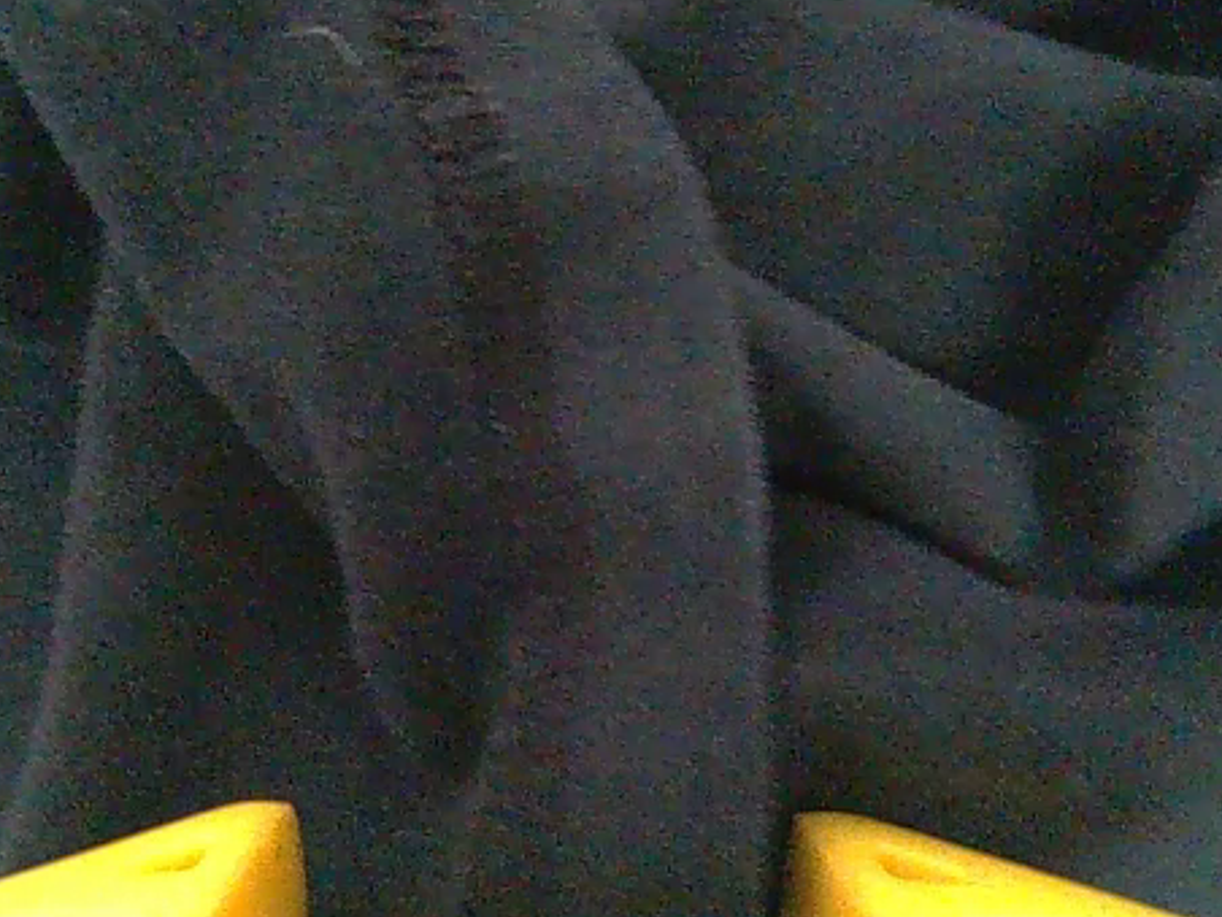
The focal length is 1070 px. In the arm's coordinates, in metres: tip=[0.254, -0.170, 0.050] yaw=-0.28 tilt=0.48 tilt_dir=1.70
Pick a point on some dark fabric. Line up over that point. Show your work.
Dark fabric: pixel (969, 142)
Going straight down, the gripper lands at: (542, 862)
Offset right in the picture ≈ 0.037 m
Offset up in the picture ≈ 0.066 m
Picture right, in the arm's axes = (cos(yaw), sin(yaw)) = (cos(-0.28), sin(-0.28)) = (0.961, -0.276)
Picture up, in the arm's axes = (-sin(yaw), cos(yaw)) = (0.276, 0.961)
Move = offset right · picture right + offset up · picture up = 0.037 · (0.961, -0.276) + 0.066 · (0.276, 0.961) = (0.054, 0.053) m
Target = tip + move = (0.254, -0.170) + (0.054, 0.053) = (0.308, -0.117) m
Distance to move = √(0.054² + 0.053²) = 0.076 m
Already lined up (within 0.02 m)? 0.076 ≥ 0.02, so no
